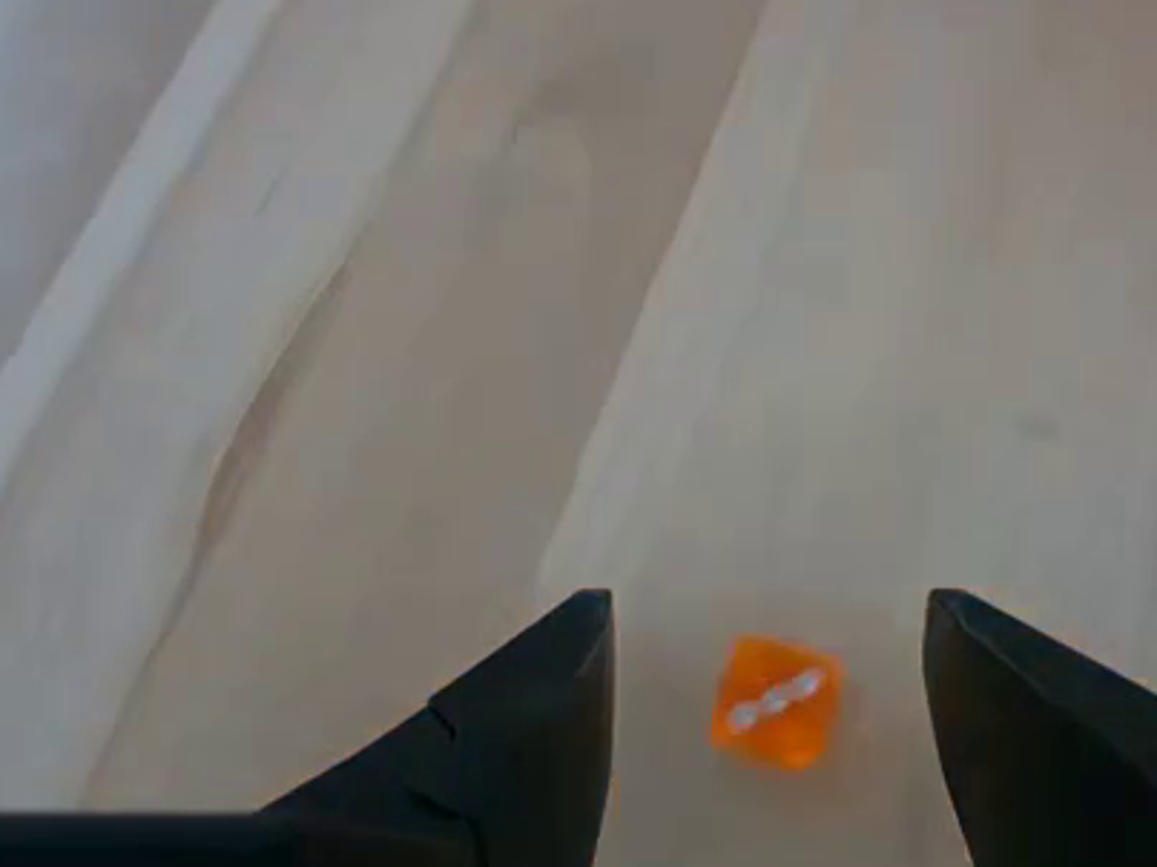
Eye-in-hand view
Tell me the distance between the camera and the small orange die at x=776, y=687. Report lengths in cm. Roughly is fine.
Roughly 12 cm
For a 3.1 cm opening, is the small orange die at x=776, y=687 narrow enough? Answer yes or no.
Yes
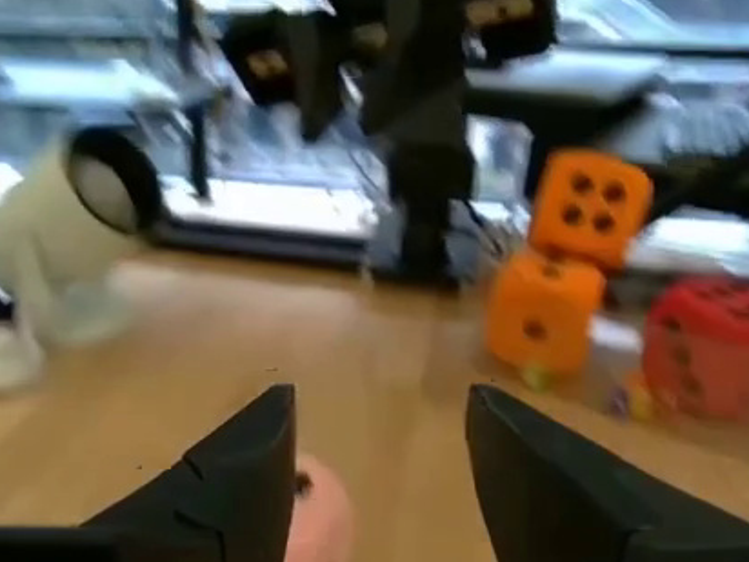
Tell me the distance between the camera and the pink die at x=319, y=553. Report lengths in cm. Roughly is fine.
Roughly 25 cm
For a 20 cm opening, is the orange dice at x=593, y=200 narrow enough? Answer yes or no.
Yes
